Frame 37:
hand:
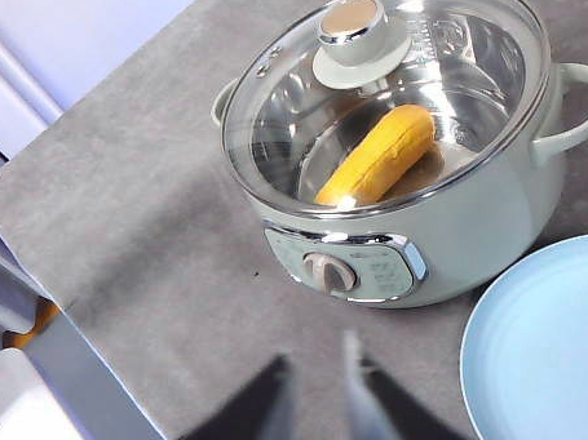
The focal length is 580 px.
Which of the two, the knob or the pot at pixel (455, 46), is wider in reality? The pot
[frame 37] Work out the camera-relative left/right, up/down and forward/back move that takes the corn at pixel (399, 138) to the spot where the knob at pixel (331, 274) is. Left by 5.4 cm, down by 10.4 cm, back by 5.3 cm
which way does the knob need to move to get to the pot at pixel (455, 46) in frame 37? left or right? Right
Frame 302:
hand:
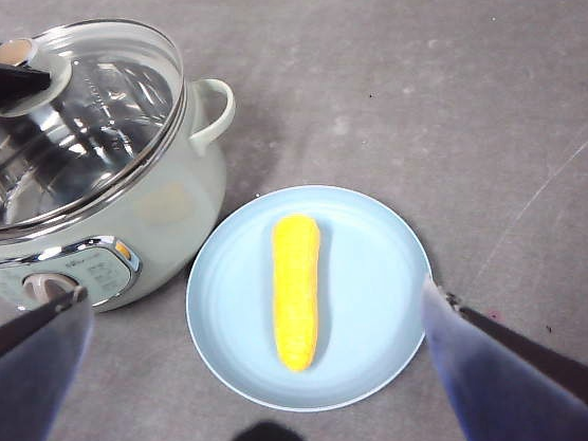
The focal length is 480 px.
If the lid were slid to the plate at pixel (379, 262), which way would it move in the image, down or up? Down
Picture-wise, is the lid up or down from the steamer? Up
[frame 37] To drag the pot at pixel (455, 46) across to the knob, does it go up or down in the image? Down
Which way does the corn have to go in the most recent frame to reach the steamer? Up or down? Up
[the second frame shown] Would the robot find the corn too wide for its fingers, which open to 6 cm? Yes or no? No
